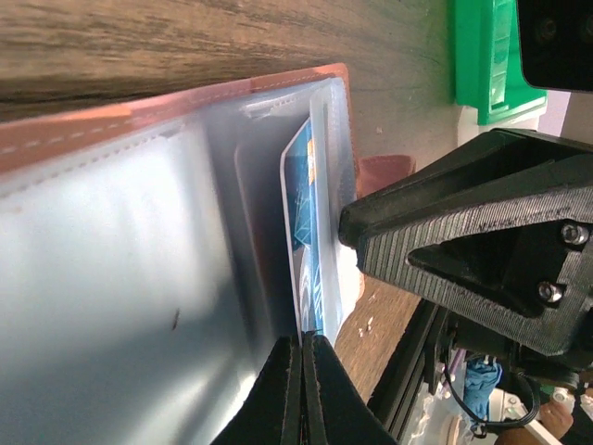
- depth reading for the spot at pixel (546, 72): 134 mm
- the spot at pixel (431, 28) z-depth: 261 mm
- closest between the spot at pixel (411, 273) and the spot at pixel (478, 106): the spot at pixel (411, 273)
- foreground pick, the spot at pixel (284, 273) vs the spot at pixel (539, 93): the spot at pixel (284, 273)
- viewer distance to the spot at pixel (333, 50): 136 mm
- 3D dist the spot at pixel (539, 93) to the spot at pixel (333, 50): 312 mm
